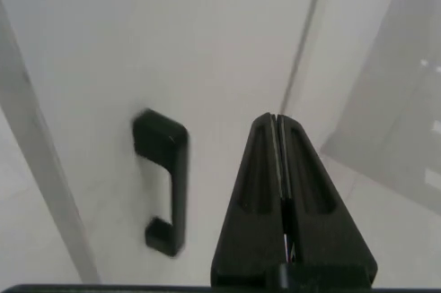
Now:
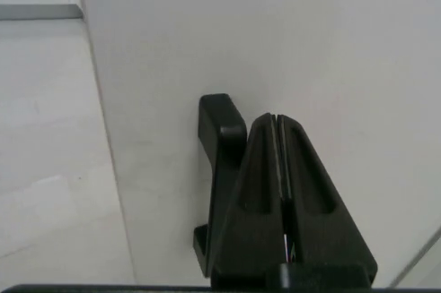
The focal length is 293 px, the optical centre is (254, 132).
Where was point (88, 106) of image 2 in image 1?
out of view
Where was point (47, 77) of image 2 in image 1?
out of view
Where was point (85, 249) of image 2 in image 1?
out of view
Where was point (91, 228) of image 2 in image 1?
out of view
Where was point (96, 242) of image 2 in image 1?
out of view
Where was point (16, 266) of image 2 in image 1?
out of view
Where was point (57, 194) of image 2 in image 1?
out of view
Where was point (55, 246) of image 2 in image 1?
out of view
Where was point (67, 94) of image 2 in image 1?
out of view
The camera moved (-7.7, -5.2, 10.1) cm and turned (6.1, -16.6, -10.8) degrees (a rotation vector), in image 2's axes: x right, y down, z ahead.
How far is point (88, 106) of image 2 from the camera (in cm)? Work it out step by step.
In image 1: out of view, so can't triangulate
Estimated depth ≈ 126.5 cm
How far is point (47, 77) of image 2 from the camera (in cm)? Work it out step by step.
In image 1: out of view, so can't triangulate
Estimated depth ≈ 139.1 cm
